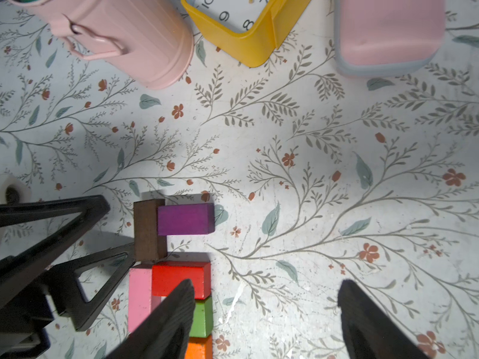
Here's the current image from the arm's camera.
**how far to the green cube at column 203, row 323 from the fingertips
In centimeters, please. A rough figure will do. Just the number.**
14

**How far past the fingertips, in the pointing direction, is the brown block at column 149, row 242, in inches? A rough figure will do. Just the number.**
4

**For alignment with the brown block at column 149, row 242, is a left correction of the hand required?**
Yes

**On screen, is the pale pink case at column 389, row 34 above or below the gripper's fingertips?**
Above

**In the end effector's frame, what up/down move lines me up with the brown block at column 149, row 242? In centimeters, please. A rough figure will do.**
7 down

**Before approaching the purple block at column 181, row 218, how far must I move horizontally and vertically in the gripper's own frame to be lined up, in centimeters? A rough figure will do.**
9 left / 4 down

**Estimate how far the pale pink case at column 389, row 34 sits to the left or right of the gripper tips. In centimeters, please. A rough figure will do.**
9 right

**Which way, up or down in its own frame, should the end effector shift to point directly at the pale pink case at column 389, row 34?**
up

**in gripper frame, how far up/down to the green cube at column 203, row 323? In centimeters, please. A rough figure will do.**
11 down

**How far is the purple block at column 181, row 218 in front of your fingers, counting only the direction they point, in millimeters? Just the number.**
105

